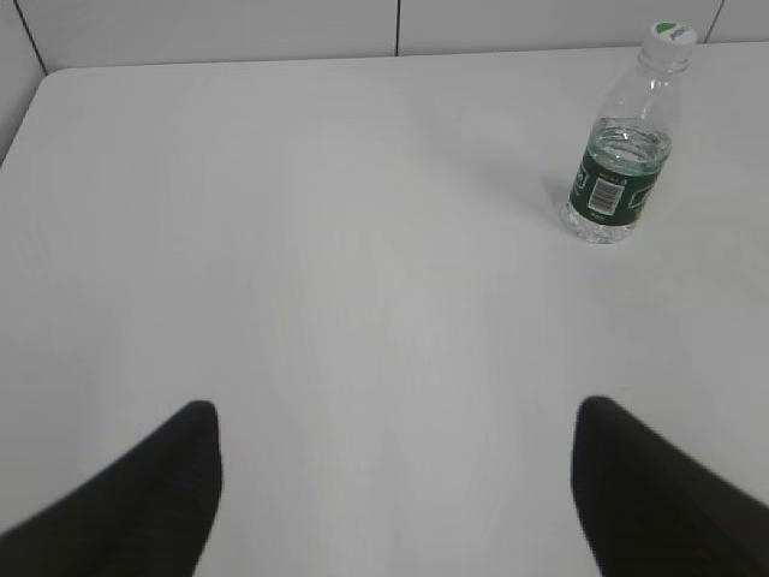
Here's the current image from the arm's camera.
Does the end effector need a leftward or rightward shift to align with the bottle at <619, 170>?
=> Right
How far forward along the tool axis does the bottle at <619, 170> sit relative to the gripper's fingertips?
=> Roughly 35 cm
